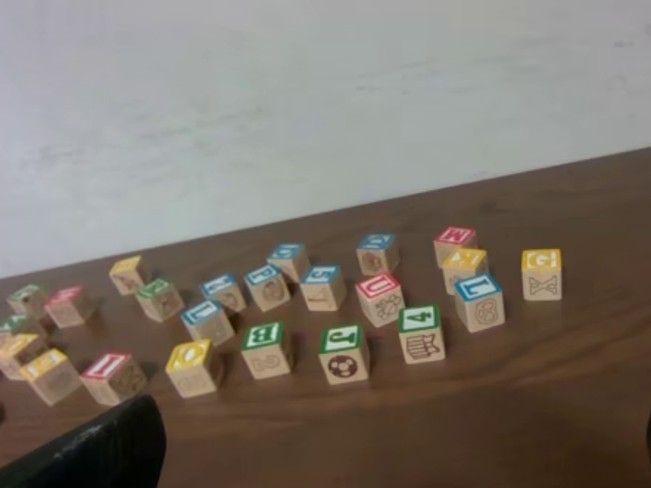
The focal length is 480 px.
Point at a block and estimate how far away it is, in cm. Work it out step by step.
Pixel: (345, 353)
Edge pixels: (339, 328), (348, 380)
Span in pixels = sqrt((348 - 339)^2 + (380 - 328)^2) = 53 px
Physical span ≈ 3.8 cm
Depth = focal length * physical span / span in pixels = 480 * 3.8 / 53 = 34.4 cm
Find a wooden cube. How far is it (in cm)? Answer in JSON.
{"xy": [112, 378], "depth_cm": 36.6}
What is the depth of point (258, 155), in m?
0.589
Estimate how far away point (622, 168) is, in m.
0.568
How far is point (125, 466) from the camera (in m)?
0.078
